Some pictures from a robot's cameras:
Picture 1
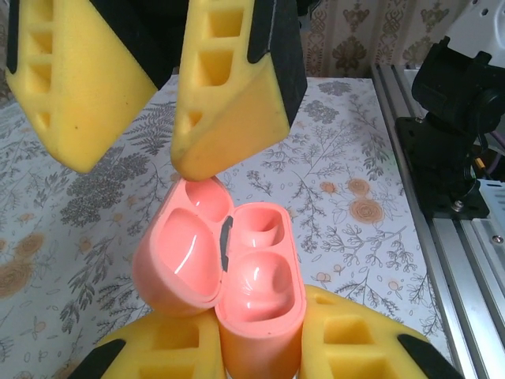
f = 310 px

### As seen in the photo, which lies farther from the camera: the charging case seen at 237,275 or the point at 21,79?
The point at 21,79.

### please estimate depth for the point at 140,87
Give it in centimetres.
13.6 cm.

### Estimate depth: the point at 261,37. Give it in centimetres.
7.8 cm.

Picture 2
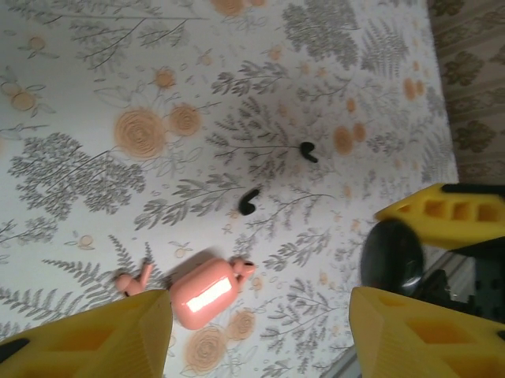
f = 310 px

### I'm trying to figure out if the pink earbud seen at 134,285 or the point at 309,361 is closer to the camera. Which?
The pink earbud seen at 134,285.

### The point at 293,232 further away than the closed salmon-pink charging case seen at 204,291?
Yes.

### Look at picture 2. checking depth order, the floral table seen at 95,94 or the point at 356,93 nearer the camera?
The floral table seen at 95,94.

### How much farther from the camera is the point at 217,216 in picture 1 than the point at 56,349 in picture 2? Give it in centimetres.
3.2 cm.

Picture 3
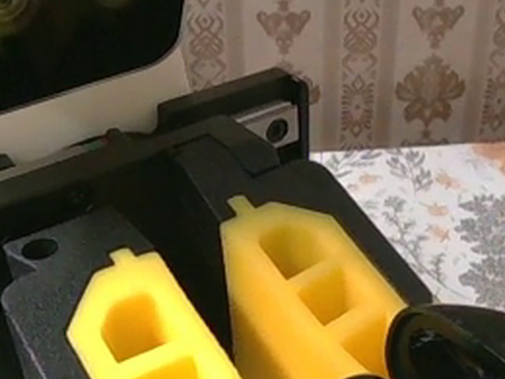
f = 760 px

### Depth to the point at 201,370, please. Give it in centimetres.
11.5 cm.

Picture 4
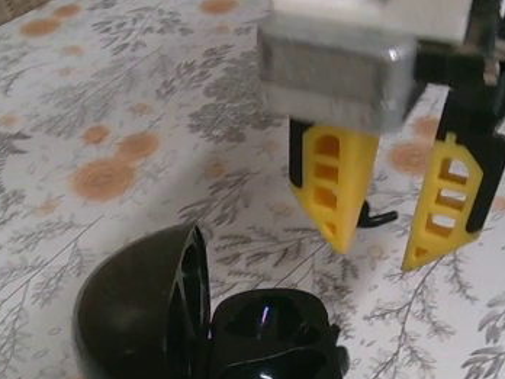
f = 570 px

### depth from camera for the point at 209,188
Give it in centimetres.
38.9 cm.

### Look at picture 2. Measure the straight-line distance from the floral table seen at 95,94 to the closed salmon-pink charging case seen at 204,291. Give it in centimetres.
17.5 cm.

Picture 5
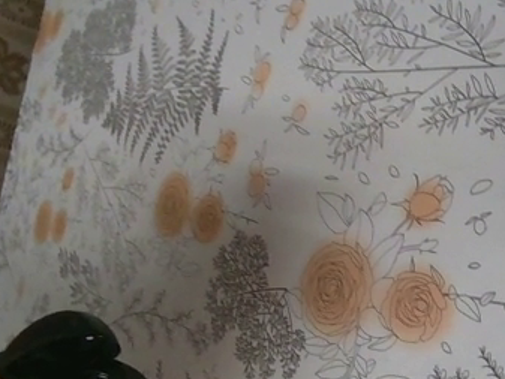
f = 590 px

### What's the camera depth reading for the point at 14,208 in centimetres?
60.0 cm.

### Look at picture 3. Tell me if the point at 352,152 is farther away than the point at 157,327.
Yes.

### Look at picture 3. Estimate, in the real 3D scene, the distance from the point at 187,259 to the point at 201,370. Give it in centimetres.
4.1 cm.

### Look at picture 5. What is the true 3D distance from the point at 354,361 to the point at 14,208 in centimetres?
46.9 cm.

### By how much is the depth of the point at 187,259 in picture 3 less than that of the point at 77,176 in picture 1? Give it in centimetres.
27.8 cm.

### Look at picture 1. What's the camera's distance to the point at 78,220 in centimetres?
37.5 cm.

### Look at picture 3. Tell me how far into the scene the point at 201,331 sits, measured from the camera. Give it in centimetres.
11.8 cm.

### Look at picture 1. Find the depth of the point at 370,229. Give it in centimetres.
34.7 cm.

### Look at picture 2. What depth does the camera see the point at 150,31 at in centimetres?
25.8 cm.

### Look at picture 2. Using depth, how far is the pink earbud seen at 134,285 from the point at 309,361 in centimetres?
22.6 cm.

